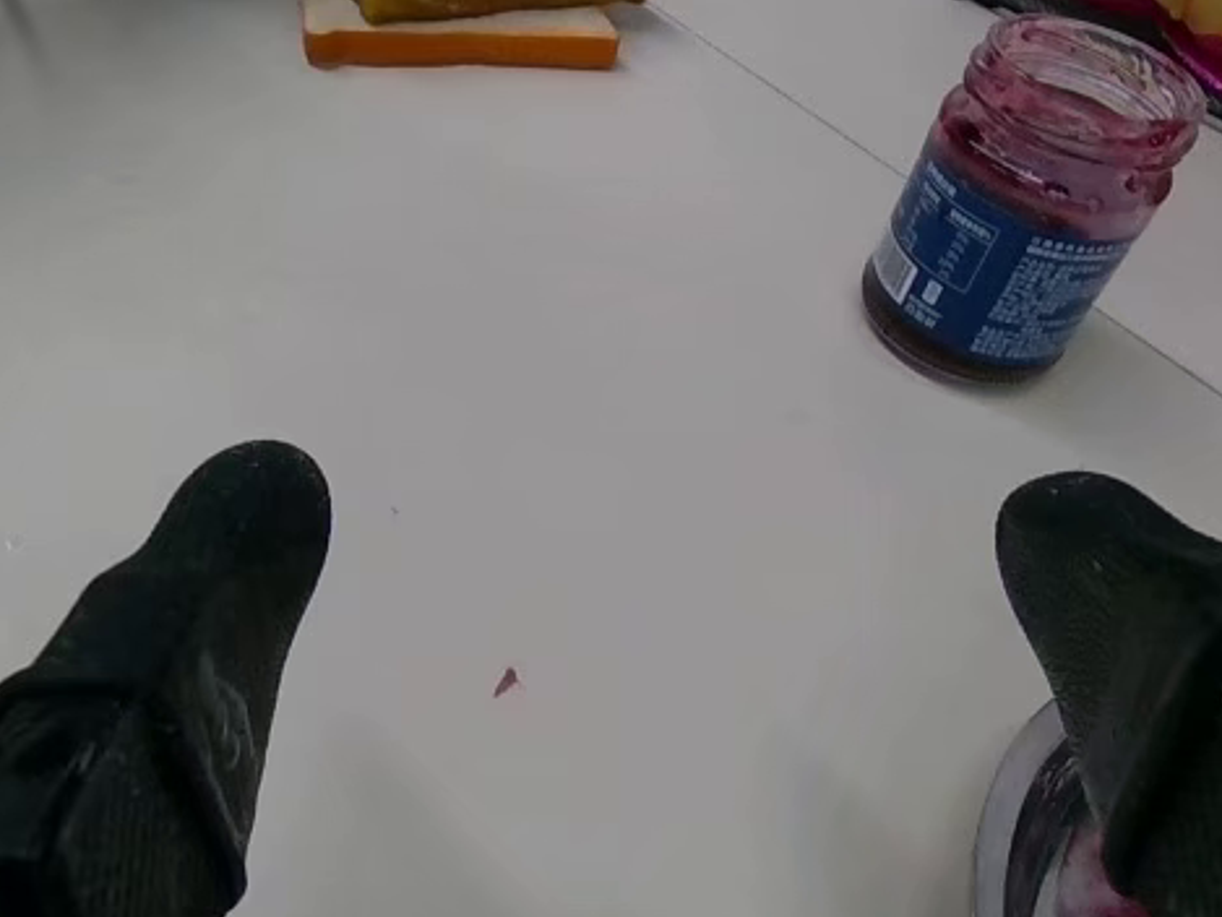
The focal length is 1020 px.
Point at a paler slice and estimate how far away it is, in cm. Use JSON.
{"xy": [462, 40], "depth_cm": 35.1}
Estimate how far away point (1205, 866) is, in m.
0.072
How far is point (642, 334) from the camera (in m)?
0.272
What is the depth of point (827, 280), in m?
0.302
